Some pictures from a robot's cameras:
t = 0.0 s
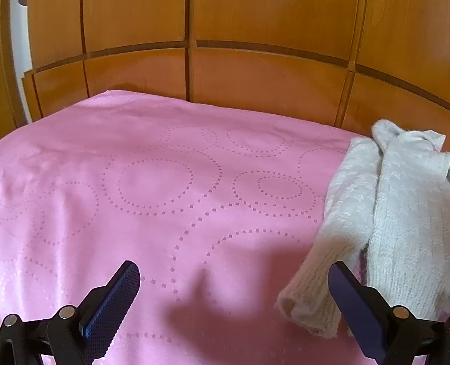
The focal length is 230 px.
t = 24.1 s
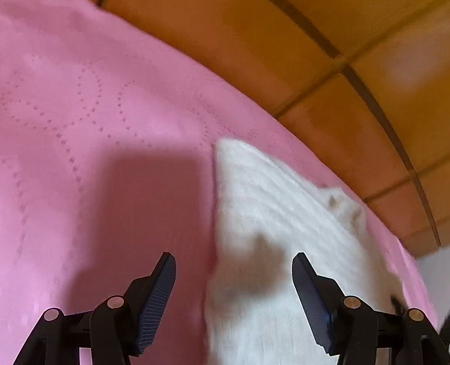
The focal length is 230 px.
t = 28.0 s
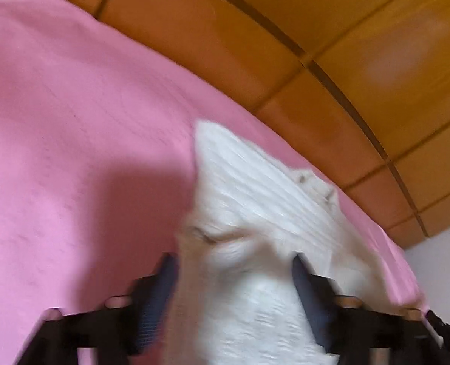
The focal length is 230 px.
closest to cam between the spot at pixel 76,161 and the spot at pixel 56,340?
the spot at pixel 56,340
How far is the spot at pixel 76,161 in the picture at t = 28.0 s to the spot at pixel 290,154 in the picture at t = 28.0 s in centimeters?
38.0 centimeters
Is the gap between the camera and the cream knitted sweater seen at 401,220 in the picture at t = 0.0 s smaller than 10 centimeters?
no
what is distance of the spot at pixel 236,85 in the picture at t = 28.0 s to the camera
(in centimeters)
43.4 centimeters
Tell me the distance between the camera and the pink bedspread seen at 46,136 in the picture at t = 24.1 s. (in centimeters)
12.2 centimeters
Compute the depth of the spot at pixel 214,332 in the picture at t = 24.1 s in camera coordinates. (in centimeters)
12.8 centimeters
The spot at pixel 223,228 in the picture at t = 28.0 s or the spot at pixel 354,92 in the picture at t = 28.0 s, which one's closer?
the spot at pixel 223,228 in the picture at t = 28.0 s
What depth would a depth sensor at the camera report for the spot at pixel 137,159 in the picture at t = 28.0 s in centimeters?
19.8 centimeters
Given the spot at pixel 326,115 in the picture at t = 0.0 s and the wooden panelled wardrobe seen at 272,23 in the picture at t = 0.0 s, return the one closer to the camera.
the wooden panelled wardrobe seen at 272,23 in the picture at t = 0.0 s
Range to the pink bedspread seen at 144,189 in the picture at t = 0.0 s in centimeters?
27.0 centimeters
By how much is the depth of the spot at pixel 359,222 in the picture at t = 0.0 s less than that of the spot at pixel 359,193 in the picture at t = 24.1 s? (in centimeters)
36.2 centimeters
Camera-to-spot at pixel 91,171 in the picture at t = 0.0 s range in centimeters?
29.3 centimeters
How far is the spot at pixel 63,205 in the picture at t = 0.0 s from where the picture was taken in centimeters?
23.8 centimeters
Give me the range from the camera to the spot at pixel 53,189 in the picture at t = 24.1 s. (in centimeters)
11.3 centimeters
